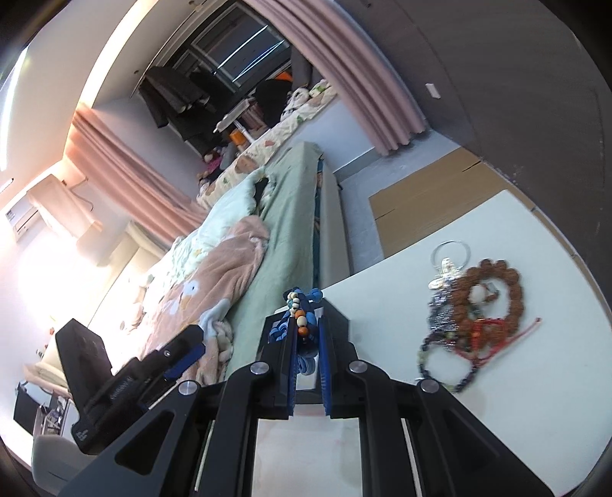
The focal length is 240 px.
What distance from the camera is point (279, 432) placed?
0.250m

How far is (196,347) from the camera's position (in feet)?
0.569

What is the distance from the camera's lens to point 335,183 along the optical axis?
1.505 m

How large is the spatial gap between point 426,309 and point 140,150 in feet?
8.272

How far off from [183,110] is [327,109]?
1.341 meters

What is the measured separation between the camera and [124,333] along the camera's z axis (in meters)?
1.302

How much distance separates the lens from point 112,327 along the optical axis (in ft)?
4.485

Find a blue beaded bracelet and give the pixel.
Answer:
(302, 310)

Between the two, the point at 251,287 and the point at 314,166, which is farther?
the point at 314,166

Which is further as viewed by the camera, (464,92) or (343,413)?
(464,92)

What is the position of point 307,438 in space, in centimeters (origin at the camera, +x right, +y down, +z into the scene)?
(0.1, 21.2, 22.4)

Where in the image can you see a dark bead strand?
(439, 355)

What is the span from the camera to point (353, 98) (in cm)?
120.0

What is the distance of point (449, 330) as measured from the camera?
195mm

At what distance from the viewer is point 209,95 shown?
205.4cm

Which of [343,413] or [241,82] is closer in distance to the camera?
[343,413]

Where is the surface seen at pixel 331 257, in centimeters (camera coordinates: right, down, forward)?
(8.8, -1.6, 81.5)

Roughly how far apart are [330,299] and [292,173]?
2.816 ft

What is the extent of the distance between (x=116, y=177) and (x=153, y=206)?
527mm

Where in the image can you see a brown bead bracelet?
(489, 294)
